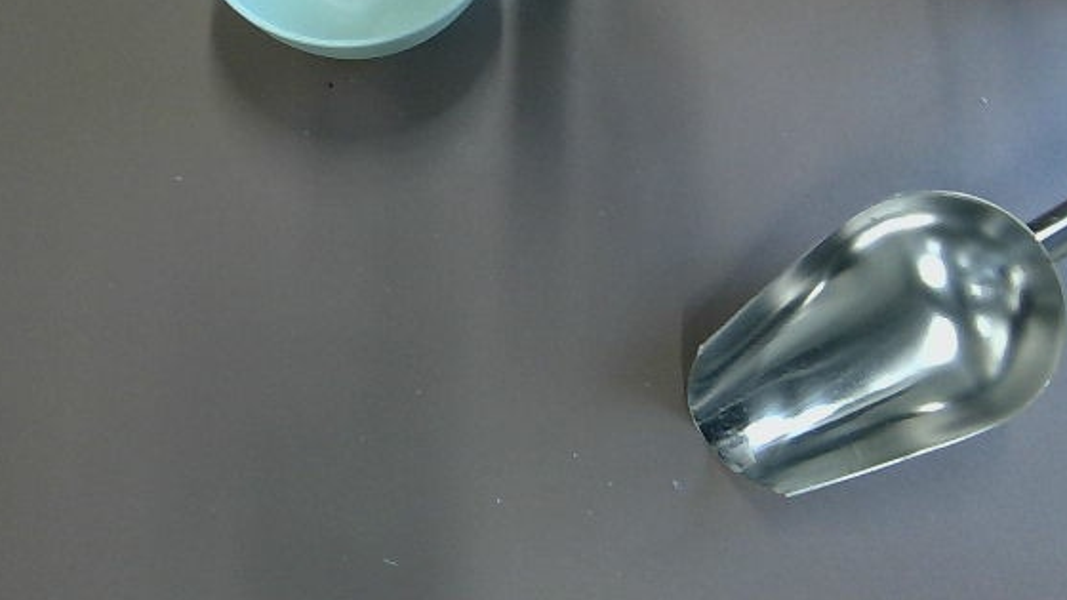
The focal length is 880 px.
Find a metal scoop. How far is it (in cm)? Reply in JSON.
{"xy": [917, 328], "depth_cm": 35.9}
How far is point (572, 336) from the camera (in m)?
0.388
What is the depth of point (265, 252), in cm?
39.6
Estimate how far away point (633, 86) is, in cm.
41.0
